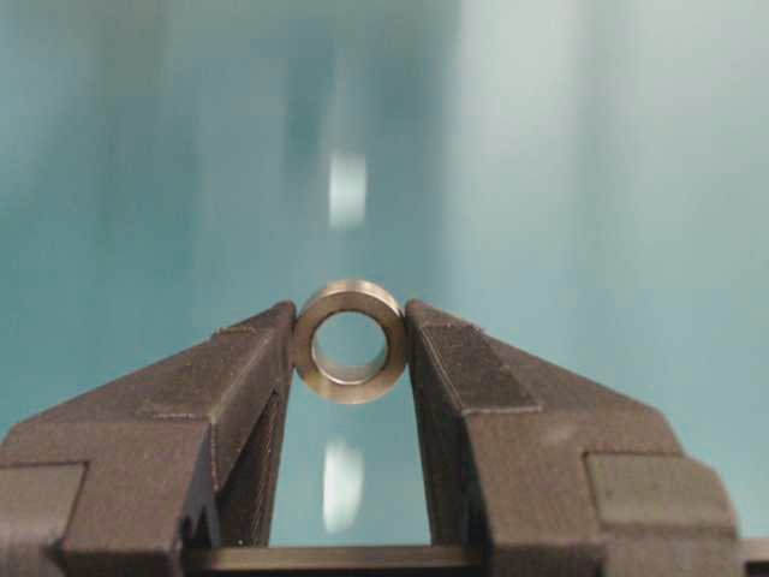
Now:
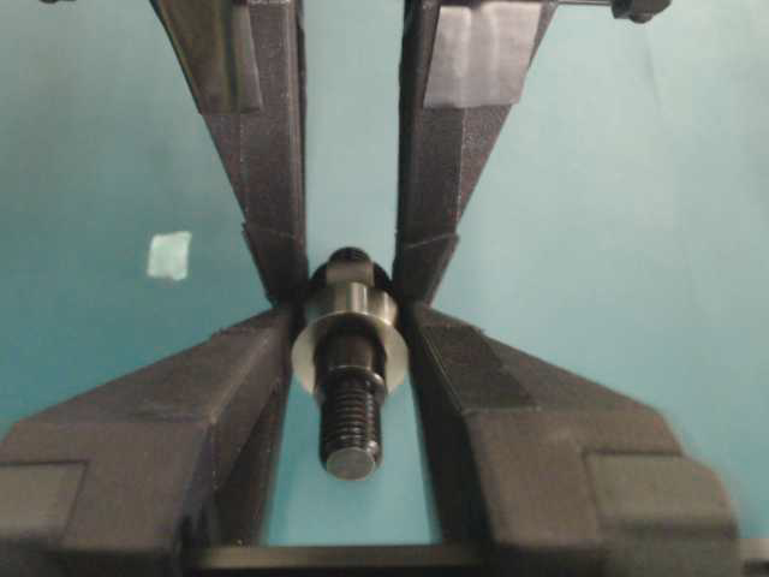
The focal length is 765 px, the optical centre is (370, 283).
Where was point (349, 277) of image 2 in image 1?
moved
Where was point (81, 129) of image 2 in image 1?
out of view
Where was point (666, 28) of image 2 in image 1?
out of view
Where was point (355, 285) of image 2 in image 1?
moved
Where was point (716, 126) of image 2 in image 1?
out of view
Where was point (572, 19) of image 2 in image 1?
out of view
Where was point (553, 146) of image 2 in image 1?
out of view
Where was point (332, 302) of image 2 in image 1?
moved
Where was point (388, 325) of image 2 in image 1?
moved
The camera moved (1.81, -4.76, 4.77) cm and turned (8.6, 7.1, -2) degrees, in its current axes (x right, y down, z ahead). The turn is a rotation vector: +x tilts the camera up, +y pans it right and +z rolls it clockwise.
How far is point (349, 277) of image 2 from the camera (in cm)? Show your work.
In image 1: it moved, so can't triangulate
Depth by eye ≈ 16.5 cm
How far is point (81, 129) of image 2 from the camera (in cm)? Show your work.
In image 1: out of view, so can't triangulate
Depth by eye ≈ 25.8 cm
